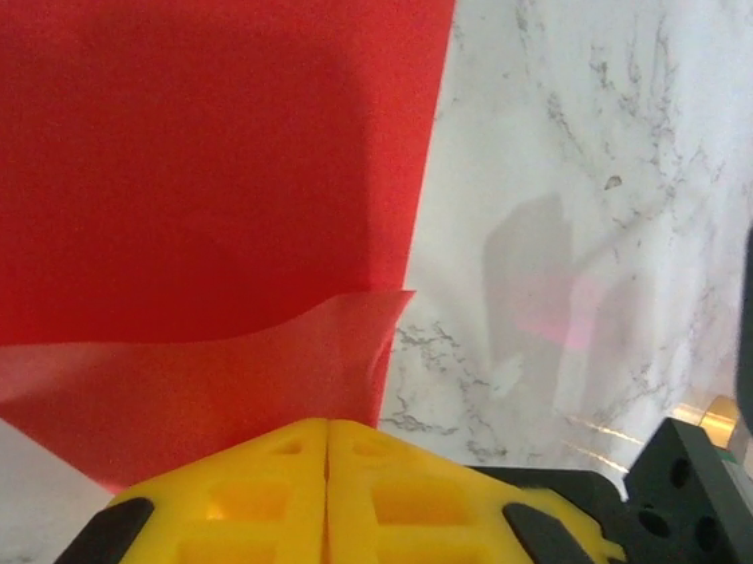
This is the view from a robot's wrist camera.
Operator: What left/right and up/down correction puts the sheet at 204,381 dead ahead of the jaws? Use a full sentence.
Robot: Getting the TCP in line with the sheet at 204,381 takes 2.1 cm left and 1.5 cm up.
